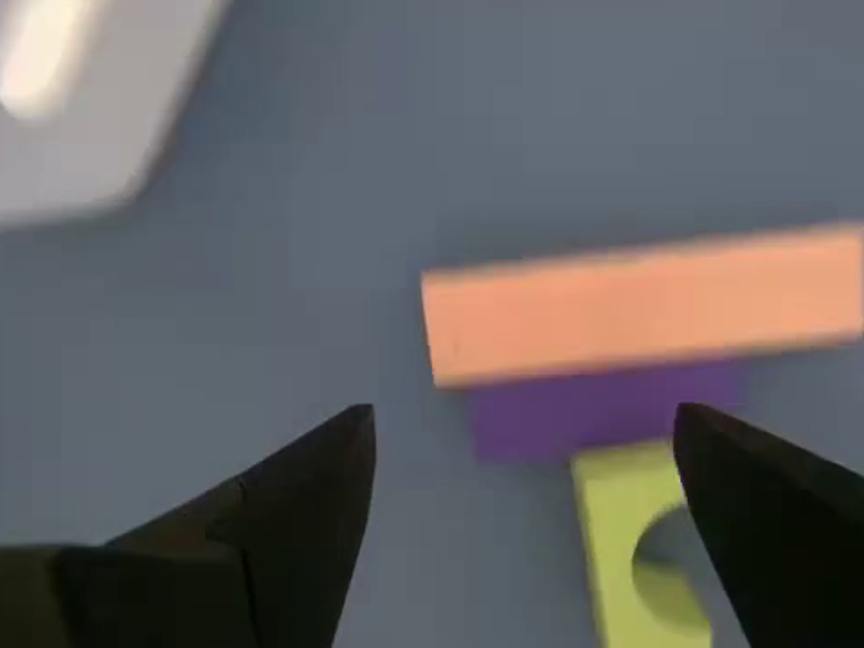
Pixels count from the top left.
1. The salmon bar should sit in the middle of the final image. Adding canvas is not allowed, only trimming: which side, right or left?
Left.
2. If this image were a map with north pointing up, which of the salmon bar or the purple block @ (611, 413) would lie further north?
The salmon bar.
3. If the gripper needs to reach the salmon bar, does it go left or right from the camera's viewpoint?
Right.
